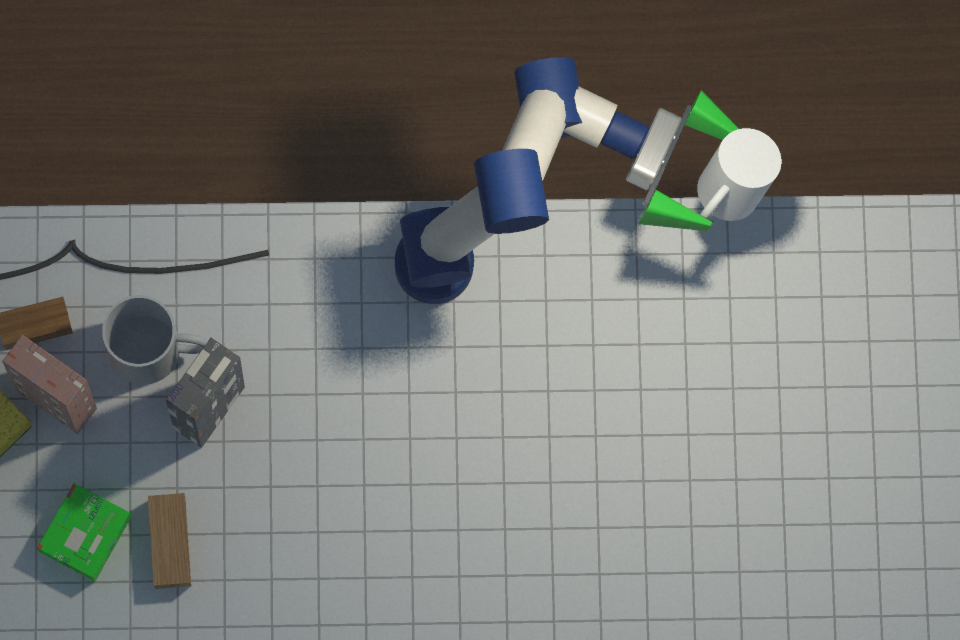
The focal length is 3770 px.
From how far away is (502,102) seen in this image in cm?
508.0

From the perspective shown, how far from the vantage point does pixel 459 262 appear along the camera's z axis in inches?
165.89

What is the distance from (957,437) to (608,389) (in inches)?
15.87

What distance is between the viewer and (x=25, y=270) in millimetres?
4314

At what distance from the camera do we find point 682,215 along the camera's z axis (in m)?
4.148

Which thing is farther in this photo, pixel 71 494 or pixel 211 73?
pixel 211 73

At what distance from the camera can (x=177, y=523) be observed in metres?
4.237

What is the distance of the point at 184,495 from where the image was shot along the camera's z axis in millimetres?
4244

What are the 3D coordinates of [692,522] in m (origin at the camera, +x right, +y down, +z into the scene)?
(0.241, 0.230, 4.284)

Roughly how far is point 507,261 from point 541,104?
0.272 m

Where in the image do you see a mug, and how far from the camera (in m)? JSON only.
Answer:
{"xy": [738, 175], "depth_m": 4.145}

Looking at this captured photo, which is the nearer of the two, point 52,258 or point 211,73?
point 52,258

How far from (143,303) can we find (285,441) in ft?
0.746

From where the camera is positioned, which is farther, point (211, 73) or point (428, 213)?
point (211, 73)

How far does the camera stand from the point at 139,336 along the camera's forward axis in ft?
14.124

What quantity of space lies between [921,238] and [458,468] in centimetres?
60.1

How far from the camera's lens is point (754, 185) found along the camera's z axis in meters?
4.144

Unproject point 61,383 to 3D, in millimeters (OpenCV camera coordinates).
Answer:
(-458, 69, 4122)
